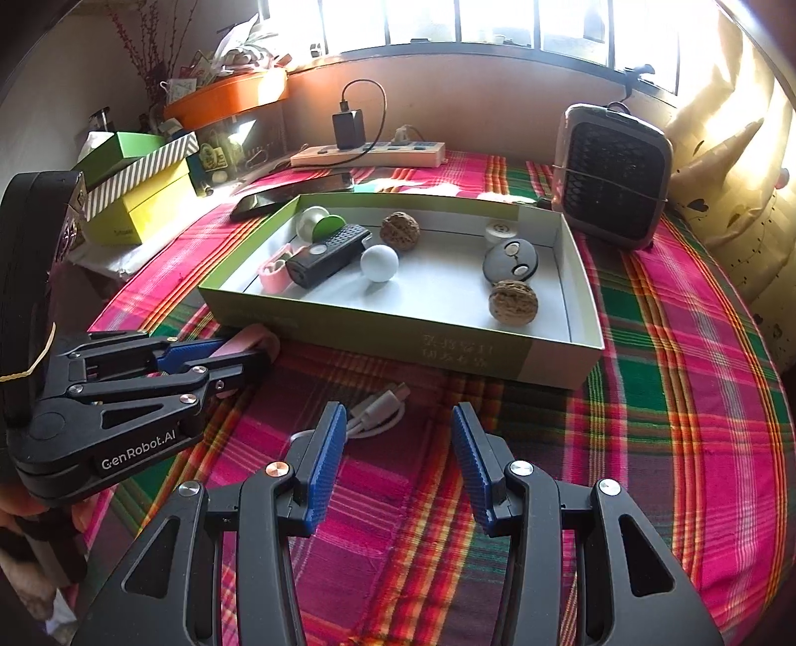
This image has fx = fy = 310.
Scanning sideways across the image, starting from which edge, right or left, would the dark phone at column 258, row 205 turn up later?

Right

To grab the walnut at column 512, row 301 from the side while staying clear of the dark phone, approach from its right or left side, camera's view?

Right

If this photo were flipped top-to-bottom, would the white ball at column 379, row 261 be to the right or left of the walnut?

Left

